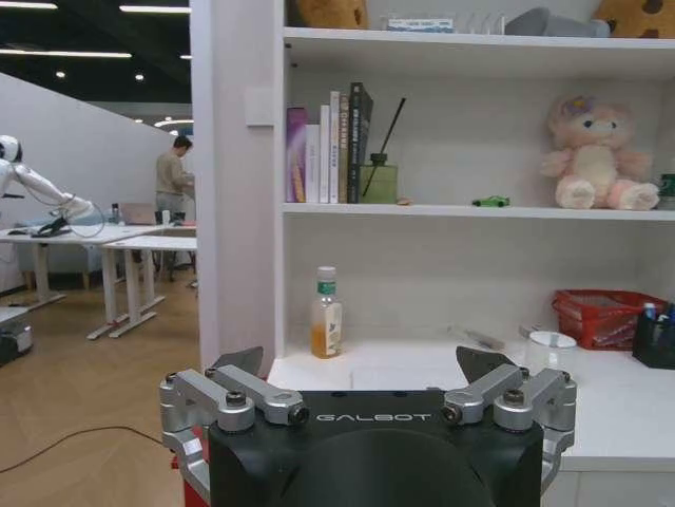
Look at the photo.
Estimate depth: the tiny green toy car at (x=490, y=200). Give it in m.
~0.939 m
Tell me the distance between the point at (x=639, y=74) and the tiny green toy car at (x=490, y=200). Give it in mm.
~508 mm
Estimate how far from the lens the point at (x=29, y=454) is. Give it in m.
~1.773 m
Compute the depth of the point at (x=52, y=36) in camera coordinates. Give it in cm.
~482.7 cm
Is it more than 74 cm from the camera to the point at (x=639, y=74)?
yes
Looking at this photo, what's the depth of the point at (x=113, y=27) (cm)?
~502.9 cm
